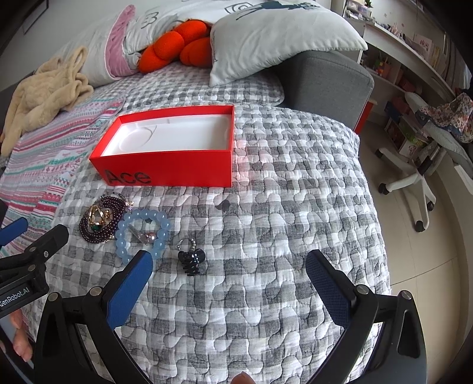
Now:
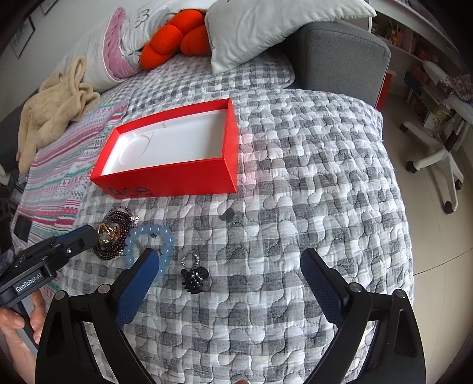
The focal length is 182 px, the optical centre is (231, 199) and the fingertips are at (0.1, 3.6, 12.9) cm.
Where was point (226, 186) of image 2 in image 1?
[223, 179]
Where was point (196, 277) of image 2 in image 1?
[195, 257]
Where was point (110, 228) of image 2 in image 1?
[101, 211]
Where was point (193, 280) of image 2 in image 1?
[192, 260]
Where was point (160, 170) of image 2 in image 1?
[165, 156]
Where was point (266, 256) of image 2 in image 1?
[259, 242]
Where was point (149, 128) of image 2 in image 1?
[153, 122]
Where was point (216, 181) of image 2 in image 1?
[216, 173]
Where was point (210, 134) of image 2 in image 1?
[213, 133]
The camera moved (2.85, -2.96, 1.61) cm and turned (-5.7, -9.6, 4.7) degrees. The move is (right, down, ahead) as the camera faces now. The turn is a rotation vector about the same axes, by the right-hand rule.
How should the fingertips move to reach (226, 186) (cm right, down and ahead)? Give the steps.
Match in image 1: (223, 179)
Lens distortion: small
With the camera's turn undone = (223, 179) rotated by (5.7, 9.6, -4.7) degrees = (251, 160)
Disparity in y = 160 - 186 = -26 px
Pixels from centre = 160 - 199 = -39 px
Depth = (focal length * move down - pixels from centre * move ahead) / disparity = (182 * (-2.96) - (-39) * 1.61) / (-26) = (-538.72 - (-62.79)) / (-26) = -475.93 / (-26) = 18.3 cm
Right of the camera = (x - centre x) * depth / focal length = (226 - 231) * 18.3 / 182 = -0.5 cm
Down from the camera = (y - centre y) * depth / focal length = (186 - 199) * 18.3 / 182 = -1.3 cm
From the fingertips = (right, down, depth) - fingertips = (-0.5, -1.3, 18.3) - (0.1, 3.6, 12.9) = (-0.6, -4.9, 5.4) cm
Between the fingers? no
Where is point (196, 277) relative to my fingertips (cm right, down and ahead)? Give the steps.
Match in image 1: (195, 257)
Lens distortion: too large to triangulate
Estimated depth ≈ 14.7 cm
Right of the camera ≈ -3.0 cm
Down from the camera ≈ 6.8 cm
From the fingertips = (right, down, depth) - fingertips = (-3.0, 6.8, 14.7) - (0.1, 3.6, 12.9) = (-3.1, 3.2, 1.8) cm
Between the fingers? no
